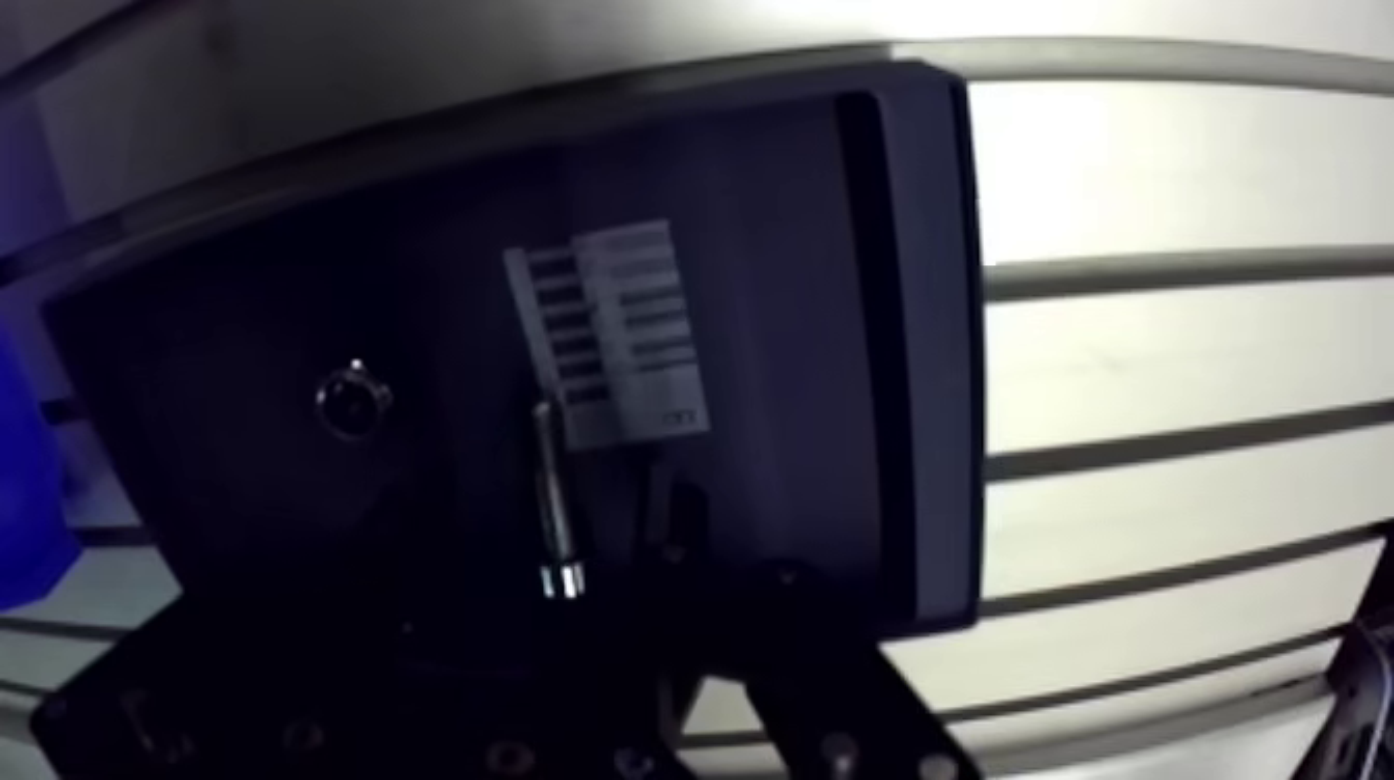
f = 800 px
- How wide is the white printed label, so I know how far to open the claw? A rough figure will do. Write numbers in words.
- four centimetres
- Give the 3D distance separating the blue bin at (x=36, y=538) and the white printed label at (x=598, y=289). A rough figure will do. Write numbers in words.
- twenty centimetres
